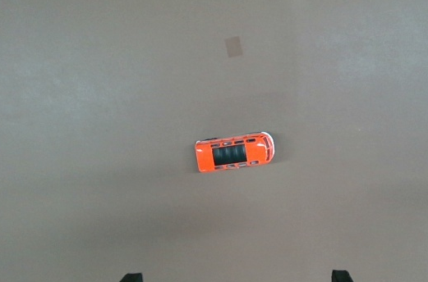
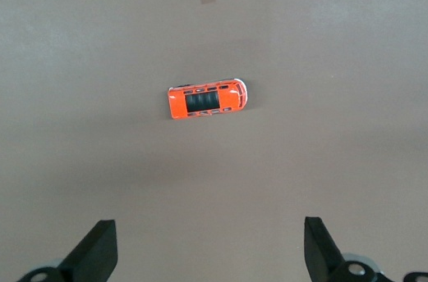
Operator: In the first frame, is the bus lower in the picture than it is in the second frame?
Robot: Yes.
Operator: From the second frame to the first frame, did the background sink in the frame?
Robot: Yes.
